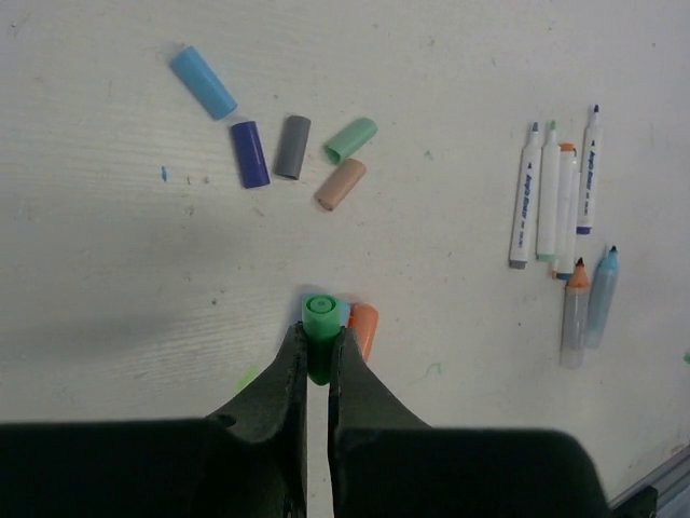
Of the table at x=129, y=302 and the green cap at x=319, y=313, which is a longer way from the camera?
That's the table.
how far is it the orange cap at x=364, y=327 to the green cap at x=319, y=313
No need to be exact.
roughly 11 centimeters
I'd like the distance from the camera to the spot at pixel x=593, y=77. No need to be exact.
It's 36 centimeters away.
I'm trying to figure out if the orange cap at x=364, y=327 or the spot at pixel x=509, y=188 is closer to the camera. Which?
The orange cap at x=364, y=327 is closest.
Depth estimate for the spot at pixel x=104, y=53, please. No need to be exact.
It's 17 centimeters away.
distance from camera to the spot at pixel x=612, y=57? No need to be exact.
Estimated at 37 centimeters.
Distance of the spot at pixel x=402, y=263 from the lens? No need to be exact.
It's roughly 27 centimeters from the lens.
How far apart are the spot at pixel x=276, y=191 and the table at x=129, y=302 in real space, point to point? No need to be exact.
About 9 centimeters apart.
